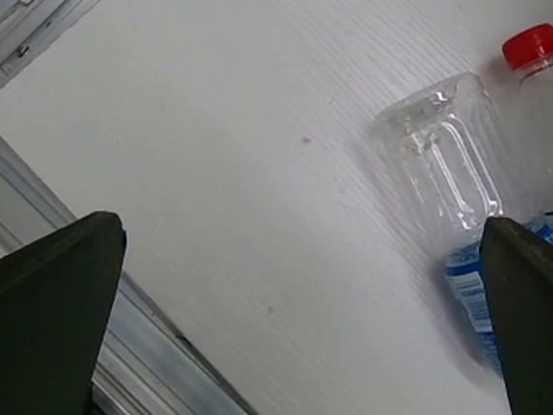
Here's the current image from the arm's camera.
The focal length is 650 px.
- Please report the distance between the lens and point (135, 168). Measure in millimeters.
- Roughly 400 millimeters.
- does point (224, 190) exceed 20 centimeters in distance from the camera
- Yes.
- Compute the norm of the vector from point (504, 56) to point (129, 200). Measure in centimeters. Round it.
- Roughly 24 centimeters.
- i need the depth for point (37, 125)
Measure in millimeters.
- Roughly 402 millimeters.
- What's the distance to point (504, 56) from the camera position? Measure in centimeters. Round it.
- Roughly 37 centimeters.
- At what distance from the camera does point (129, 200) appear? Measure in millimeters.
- Roughly 399 millimeters.
